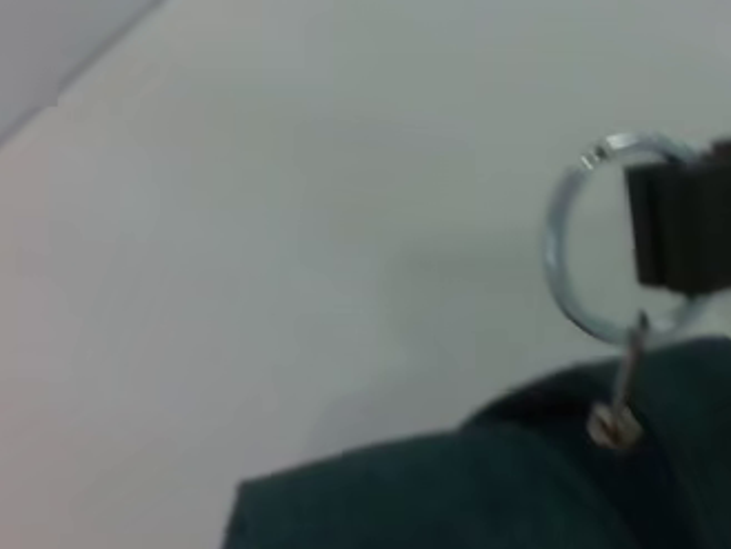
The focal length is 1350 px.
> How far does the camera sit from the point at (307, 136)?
approx. 507mm
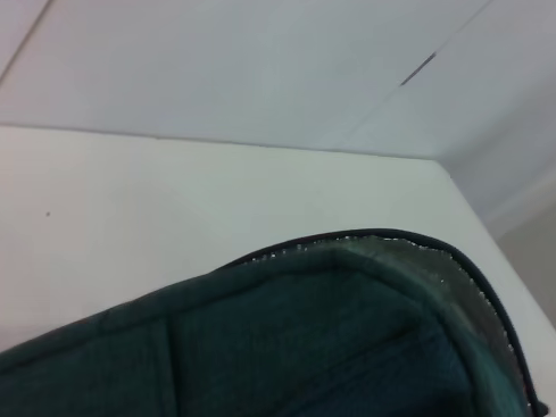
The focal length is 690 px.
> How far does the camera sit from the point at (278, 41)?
approx. 499mm
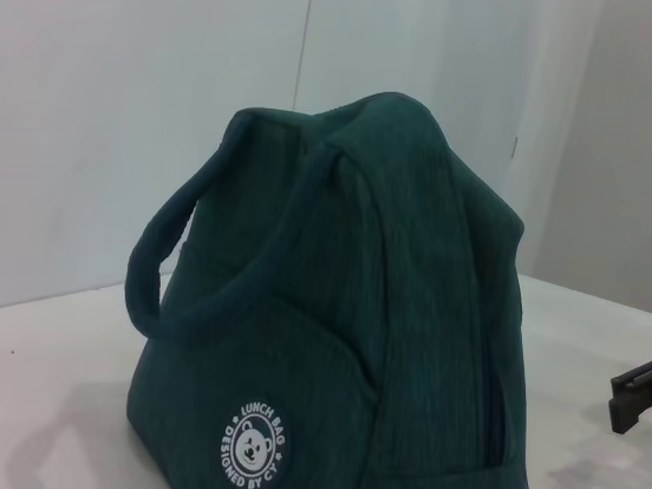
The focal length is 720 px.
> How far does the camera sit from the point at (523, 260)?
approx. 1461mm
